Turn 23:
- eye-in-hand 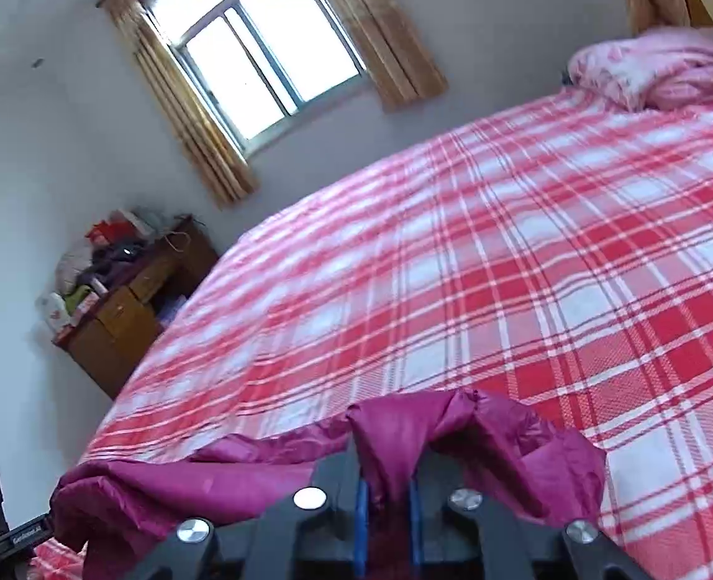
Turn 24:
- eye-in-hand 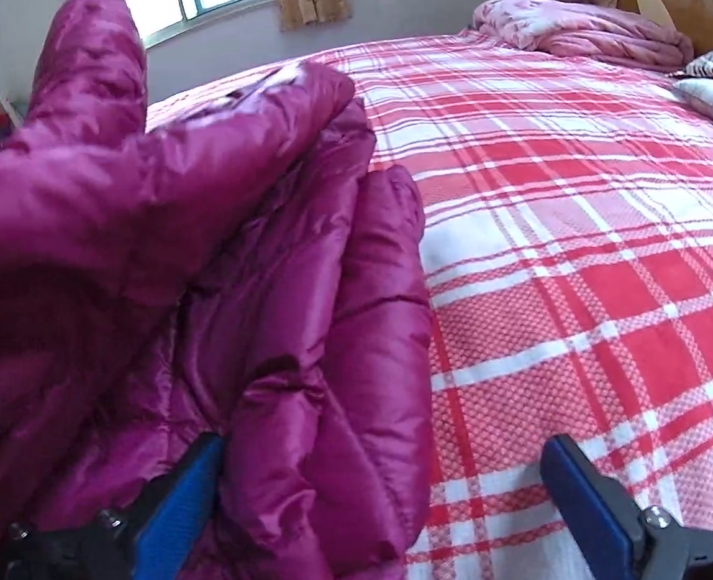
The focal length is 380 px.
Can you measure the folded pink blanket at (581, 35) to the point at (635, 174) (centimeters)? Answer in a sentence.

As the crow flies, the folded pink blanket at (581, 35) to the point at (635, 174) is 71 centimeters.

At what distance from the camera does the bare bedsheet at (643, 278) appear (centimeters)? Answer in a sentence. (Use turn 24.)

The range from the camera to the bare bedsheet at (643, 278) is 15 centimeters.

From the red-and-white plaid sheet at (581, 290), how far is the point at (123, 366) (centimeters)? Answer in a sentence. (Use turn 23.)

The red-and-white plaid sheet at (581, 290) and the point at (123, 366) are 219 centimeters apart.

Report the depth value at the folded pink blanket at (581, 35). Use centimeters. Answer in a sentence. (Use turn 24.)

The camera is separated from the folded pink blanket at (581, 35) by 62 centimeters.

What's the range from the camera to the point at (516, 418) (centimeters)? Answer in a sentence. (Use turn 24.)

The point at (516, 418) lies at roughly 11 centimeters from the camera.

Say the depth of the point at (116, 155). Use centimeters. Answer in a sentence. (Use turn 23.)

The point at (116, 155) has a depth from the camera of 240 centimeters.

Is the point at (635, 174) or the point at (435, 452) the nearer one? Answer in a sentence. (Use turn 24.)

Out of the point at (635, 174) and the point at (435, 452), closest to the camera is the point at (435, 452).

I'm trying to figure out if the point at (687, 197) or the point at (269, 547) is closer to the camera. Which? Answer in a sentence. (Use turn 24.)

Looking at the point at (687, 197) and the point at (269, 547), what sits nearer the lens is the point at (269, 547).

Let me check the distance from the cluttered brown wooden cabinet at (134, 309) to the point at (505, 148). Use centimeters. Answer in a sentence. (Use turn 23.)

The distance from the cluttered brown wooden cabinet at (134, 309) to the point at (505, 148) is 201 centimeters.

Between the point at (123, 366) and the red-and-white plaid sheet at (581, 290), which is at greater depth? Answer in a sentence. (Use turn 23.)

Of the point at (123, 366) and the red-and-white plaid sheet at (581, 290), the more remote from the camera is the point at (123, 366).

